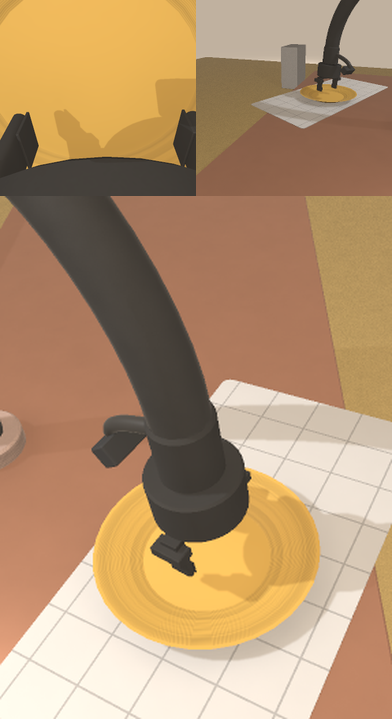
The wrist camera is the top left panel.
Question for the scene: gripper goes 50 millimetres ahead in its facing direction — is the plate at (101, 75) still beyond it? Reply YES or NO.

NO

